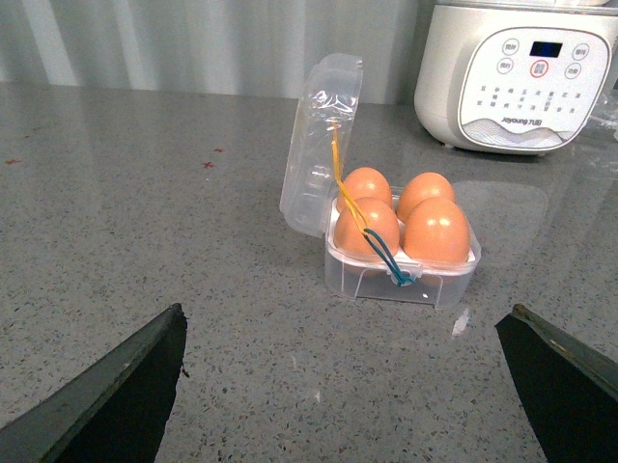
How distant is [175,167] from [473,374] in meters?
0.357

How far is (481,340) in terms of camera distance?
0.231 meters

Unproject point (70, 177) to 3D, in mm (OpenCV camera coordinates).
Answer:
(-245, -62, 393)

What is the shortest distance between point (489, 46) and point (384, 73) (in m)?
0.302

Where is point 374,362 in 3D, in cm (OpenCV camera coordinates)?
(3.6, 6.9, 21.3)

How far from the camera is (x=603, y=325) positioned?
247mm

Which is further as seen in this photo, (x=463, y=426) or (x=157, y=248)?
(x=157, y=248)

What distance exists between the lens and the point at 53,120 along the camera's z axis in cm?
55.1

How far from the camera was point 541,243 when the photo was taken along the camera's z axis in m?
0.329

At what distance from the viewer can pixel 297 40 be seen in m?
0.681

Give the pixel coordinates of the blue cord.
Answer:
(390, 270)

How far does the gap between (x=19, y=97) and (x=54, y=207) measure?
456 millimetres

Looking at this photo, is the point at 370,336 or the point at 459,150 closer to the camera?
the point at 370,336

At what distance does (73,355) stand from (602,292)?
346 mm

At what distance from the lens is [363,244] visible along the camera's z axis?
23.7 cm

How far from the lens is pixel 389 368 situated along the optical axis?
0.688 ft

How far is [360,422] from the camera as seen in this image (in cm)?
18.2

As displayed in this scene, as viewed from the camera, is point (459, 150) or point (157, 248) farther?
point (459, 150)
